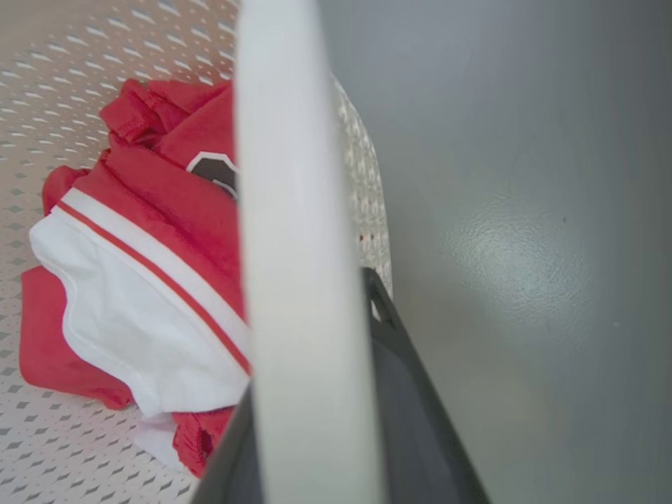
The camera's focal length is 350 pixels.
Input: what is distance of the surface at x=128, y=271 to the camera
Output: 13.1 cm.
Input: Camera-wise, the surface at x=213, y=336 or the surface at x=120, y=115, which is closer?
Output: The surface at x=213, y=336.
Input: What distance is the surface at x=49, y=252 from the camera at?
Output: 14.8 cm.
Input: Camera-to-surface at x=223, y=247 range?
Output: 13.5 cm.
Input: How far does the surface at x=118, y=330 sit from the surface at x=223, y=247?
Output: 5.8 cm.
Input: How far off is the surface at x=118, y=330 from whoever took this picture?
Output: 13.9 cm.
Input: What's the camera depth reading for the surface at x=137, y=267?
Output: 12.7 cm.
